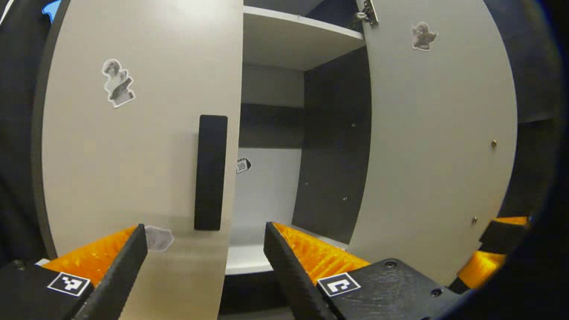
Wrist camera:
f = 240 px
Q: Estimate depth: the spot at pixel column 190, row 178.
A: 25.5 centimeters
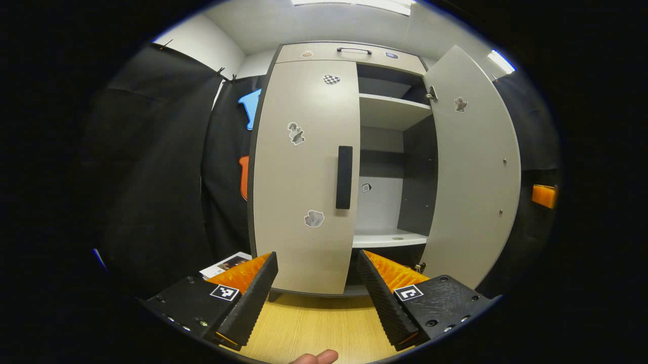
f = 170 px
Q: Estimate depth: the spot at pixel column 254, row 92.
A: 77.0 centimeters
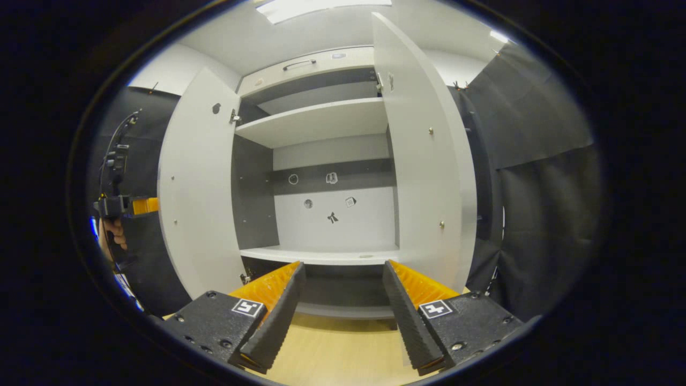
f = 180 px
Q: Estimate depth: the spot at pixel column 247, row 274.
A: 46.7 centimeters
